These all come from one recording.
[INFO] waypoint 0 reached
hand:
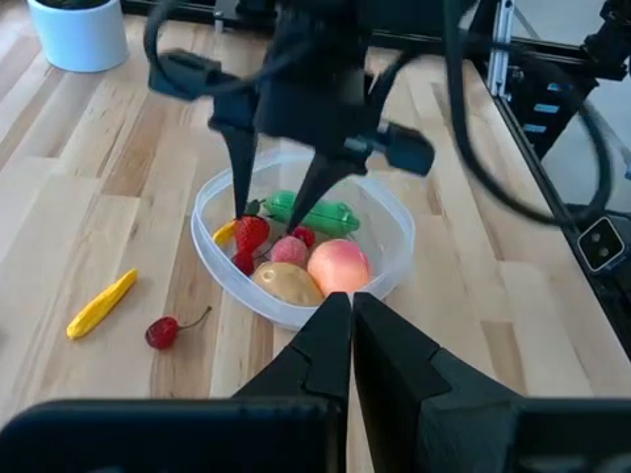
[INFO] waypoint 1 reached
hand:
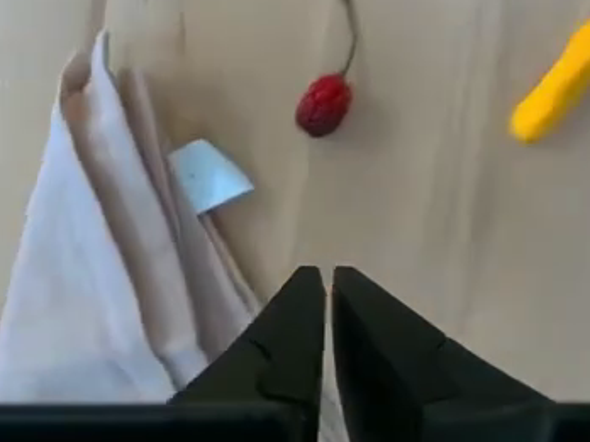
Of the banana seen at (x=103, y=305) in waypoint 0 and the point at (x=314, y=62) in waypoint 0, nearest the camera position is the point at (x=314, y=62) in waypoint 0.
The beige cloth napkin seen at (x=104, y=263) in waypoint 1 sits 21.4 centimetres from the camera.
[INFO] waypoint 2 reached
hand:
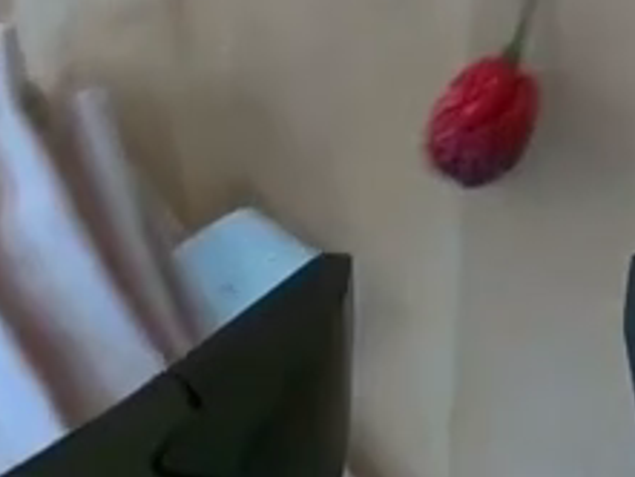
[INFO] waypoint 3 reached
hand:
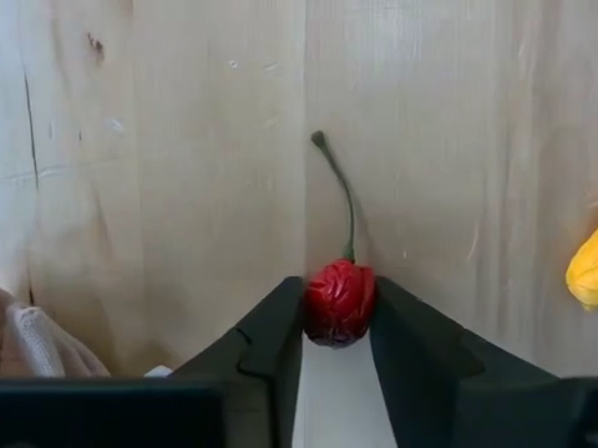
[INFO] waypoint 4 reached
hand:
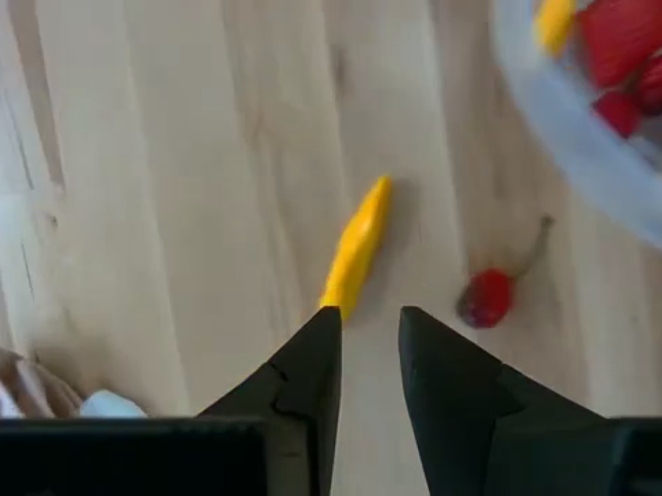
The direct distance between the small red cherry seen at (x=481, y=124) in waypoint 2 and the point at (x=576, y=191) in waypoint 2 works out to 2.5 centimetres.
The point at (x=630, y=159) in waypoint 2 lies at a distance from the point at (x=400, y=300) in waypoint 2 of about 5.0 centimetres.
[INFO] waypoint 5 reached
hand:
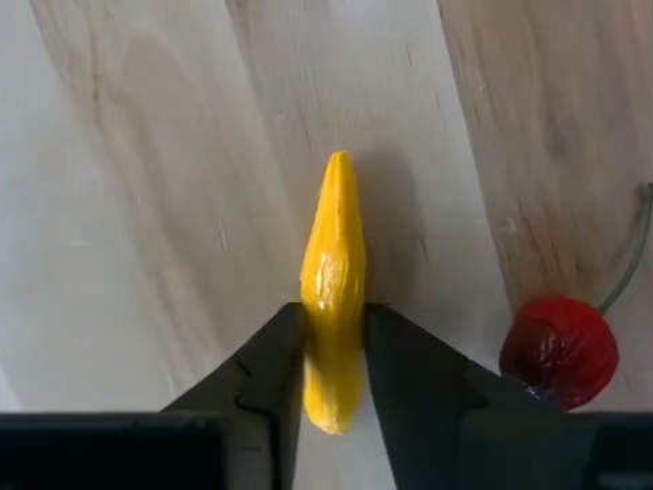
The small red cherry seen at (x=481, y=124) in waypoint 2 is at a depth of 15.3 centimetres.
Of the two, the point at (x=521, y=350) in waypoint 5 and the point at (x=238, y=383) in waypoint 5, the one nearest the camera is the point at (x=238, y=383) in waypoint 5.
